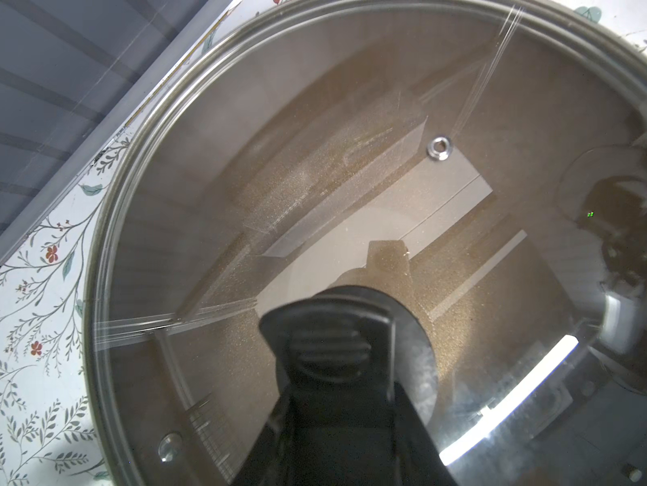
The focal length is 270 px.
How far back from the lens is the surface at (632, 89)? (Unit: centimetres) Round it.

10 cm.

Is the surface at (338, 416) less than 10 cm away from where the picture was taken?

Yes

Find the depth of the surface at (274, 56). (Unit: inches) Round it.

6 in or so.

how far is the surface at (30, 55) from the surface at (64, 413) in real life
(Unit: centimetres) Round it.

They're about 30 cm apart.

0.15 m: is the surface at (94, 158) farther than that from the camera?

Yes

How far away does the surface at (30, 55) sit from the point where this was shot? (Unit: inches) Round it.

Around 9 in.

